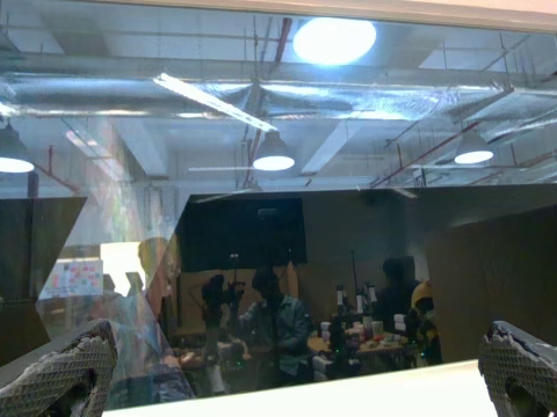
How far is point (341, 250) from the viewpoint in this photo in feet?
2.914

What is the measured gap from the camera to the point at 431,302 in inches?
35.25

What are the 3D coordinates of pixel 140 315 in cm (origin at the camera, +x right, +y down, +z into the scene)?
(-28.4, 22.2, 79.0)

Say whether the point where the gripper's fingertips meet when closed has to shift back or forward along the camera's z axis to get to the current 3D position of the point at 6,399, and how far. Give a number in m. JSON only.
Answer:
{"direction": "back", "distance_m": 0.029}

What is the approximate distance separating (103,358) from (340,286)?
0.810m

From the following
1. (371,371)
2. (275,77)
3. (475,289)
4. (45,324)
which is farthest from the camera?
(275,77)

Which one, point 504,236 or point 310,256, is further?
point 504,236

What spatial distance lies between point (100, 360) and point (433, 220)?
96.2 cm

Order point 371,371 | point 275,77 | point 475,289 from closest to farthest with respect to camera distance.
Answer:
point 371,371 → point 475,289 → point 275,77

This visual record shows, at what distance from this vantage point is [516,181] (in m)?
1.027

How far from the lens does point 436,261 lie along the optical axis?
0.923 metres

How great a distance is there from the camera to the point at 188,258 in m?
0.829

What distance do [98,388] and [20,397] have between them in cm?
2.5

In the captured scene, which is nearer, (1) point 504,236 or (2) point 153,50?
(1) point 504,236

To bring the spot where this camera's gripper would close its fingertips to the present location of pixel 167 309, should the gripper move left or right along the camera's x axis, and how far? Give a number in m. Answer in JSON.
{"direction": "left", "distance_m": 0.235}

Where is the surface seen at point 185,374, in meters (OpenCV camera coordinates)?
(-0.191, 0.341, 0.778)

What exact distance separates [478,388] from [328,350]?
35.0cm

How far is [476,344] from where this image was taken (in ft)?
2.919

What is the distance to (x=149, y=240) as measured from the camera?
2.715 ft

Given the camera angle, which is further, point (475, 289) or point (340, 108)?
point (340, 108)

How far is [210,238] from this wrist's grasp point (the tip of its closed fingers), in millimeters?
769

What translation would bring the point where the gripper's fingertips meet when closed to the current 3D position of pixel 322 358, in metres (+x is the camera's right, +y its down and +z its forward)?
(0.093, 0.298, 0.732)

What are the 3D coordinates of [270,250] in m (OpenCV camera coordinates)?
(-0.016, 0.096, 0.862)

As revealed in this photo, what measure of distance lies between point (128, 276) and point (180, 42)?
2.424 feet

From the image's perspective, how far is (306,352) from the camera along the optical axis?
0.824 m

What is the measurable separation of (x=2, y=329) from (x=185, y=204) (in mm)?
425

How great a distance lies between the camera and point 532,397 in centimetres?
7.0
